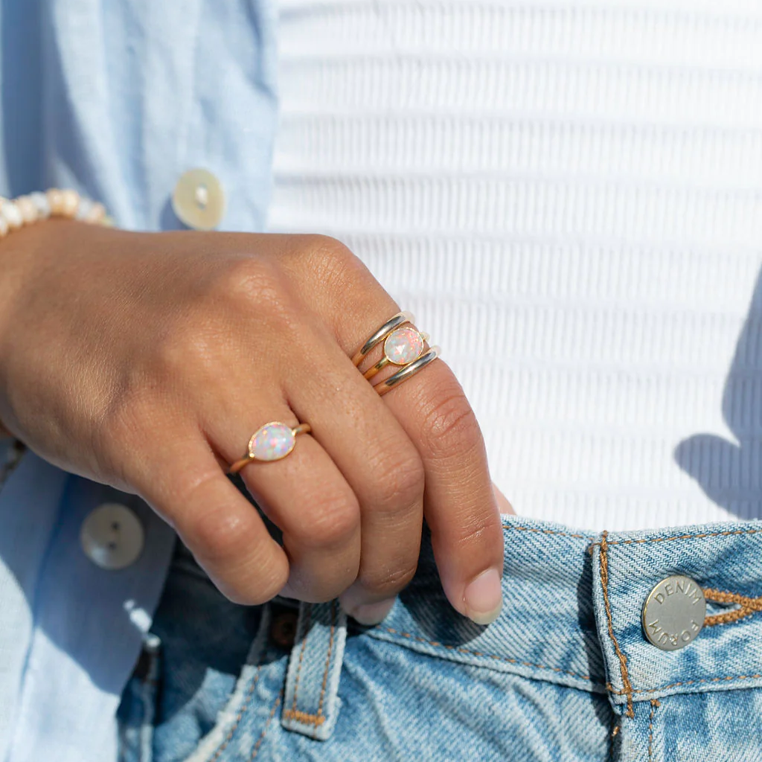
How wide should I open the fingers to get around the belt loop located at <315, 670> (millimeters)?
roughly 14 mm
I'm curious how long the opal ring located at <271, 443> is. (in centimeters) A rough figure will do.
roughly 2 cm
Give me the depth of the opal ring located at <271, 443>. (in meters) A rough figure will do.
roughly 0.25 m
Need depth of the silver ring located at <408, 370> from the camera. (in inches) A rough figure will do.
roughly 10 in
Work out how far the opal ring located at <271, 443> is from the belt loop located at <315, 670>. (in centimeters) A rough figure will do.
roughly 8 cm
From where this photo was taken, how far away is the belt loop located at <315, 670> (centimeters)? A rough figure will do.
roughly 30 cm
